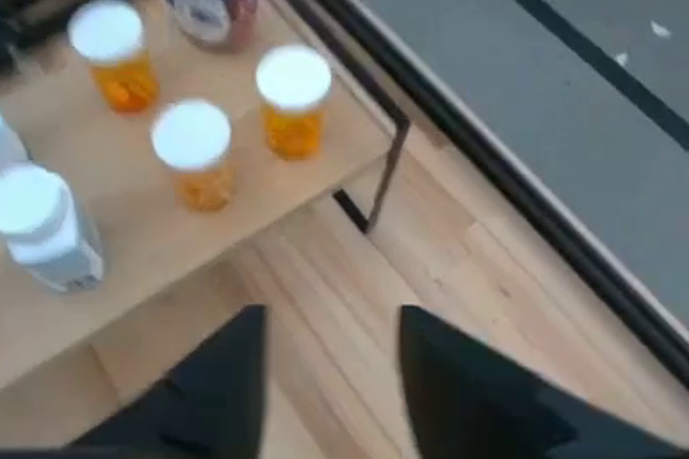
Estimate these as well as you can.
**Question:** how wide would u say the white cap near 191,128 is
A) 15.3 cm
B) 8.3 cm
C) 4.5 cm
**Answer:** C

**Question:** What distance is the white cap near 191,128 from the camera at?
A) 73.5 cm
B) 33.5 cm
**Answer:** B

